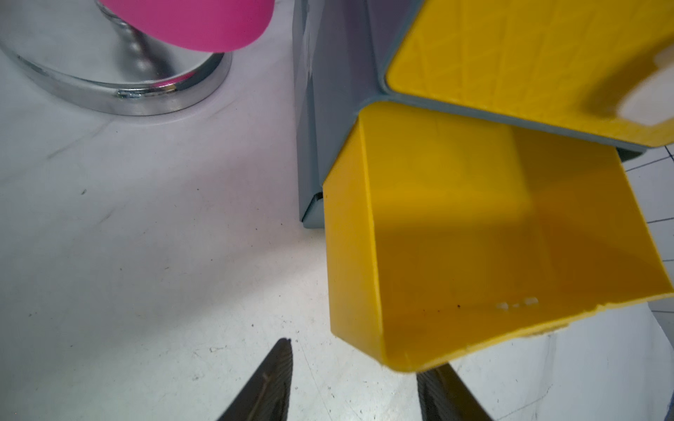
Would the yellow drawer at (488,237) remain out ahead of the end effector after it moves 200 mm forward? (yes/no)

no

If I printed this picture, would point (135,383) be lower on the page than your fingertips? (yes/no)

yes

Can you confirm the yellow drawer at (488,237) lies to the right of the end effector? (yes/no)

yes

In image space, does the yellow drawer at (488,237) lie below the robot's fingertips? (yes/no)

no

